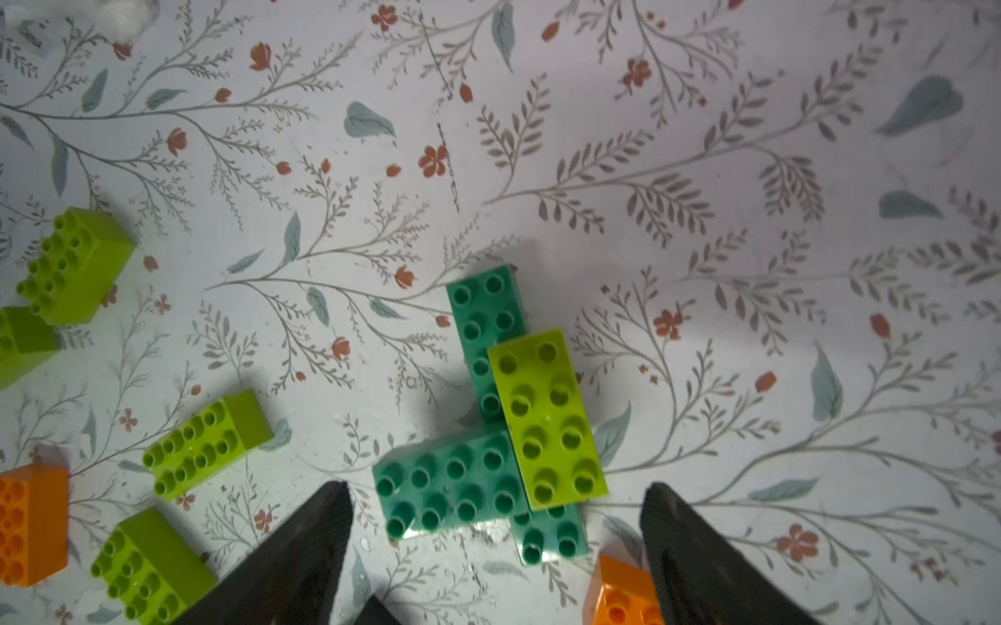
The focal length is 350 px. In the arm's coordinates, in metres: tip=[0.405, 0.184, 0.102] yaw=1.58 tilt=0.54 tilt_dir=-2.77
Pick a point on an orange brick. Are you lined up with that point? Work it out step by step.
Orange brick: at (620, 602)
Where the gripper would land: (522, 447)
Error right in the image ~ 0.040 m
Error up in the image ~ -0.066 m
Image right, in the arm's axes = (cos(yaw), sin(yaw)) = (cos(1.58), sin(1.58)) = (-0.009, 1.000)
Image up, in the arm's axes = (-sin(yaw), cos(yaw)) = (-1.000, -0.009)
Move = error right * image right + error up * image up = 0.040 * (-0.009, 1.000) + (-0.066) * (-1.000, -0.009) = (0.066, 0.041) m
Target = tip + move = (0.405, 0.184) + (0.066, 0.041) = (0.471, 0.225) m
Length of the move = sqrt(0.066**2 + 0.041**2) = 0.078 m
Lined up (within 0.02 m)? 0.078 >= 0.02, so no
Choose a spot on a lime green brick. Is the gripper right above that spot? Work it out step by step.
Lime green brick: at (529, 361)
Where the gripper would land: (522, 447)
Error right in the image ~ 0.002 m
Error up in the image ~ 0.032 m
Image right, in the arm's axes = (cos(yaw), sin(yaw)) = (cos(1.58), sin(1.58)) = (-0.009, 1.000)
Image up, in the arm's axes = (-sin(yaw), cos(yaw)) = (-1.000, -0.009)
Move = error right * image right + error up * image up = 0.002 * (-0.009, 1.000) + 0.032 * (-1.000, -0.009) = (-0.032, 0.002) m
Target = tip + move = (0.405, 0.184) + (-0.032, 0.002) = (0.373, 0.186) m
Length of the move = sqrt((-0.032)**2 + 0.002**2) = 0.032 m
Lined up (within 0.02 m)? 0.032 >= 0.02, so no
